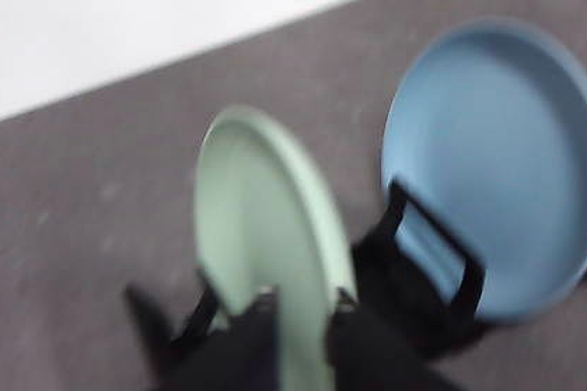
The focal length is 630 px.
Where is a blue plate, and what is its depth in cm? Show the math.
Location: (498, 136)
Endpoints: (427, 48), (585, 268)
Apparent size = √((585 - 427)² + (268 - 48)²) = 271 px
Physical size ≈ 19.6 cm
Depth = focal length · physical size / apparent size = 630 · 19.6 / 271 = 45.6 cm
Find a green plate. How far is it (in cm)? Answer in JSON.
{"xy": [268, 220], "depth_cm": 42.2}
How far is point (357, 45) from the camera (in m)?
0.77
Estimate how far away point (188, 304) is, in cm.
51.6
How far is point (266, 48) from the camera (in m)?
0.79
